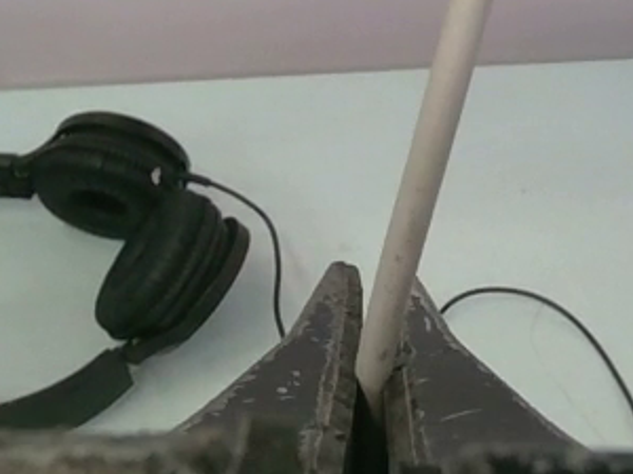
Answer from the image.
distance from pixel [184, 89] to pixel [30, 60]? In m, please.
0.124
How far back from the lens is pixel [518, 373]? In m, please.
0.423
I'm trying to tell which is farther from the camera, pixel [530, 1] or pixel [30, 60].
pixel [530, 1]
